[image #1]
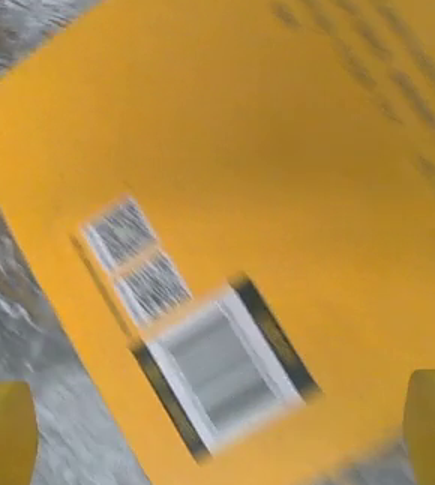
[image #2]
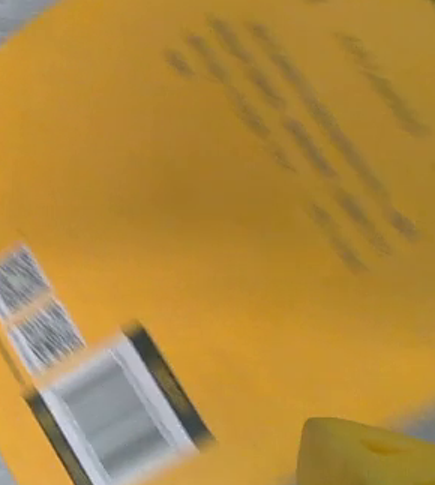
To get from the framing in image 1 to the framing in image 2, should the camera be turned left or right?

right

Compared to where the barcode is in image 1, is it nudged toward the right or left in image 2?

left

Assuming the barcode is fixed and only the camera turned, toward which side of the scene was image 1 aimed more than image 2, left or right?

left

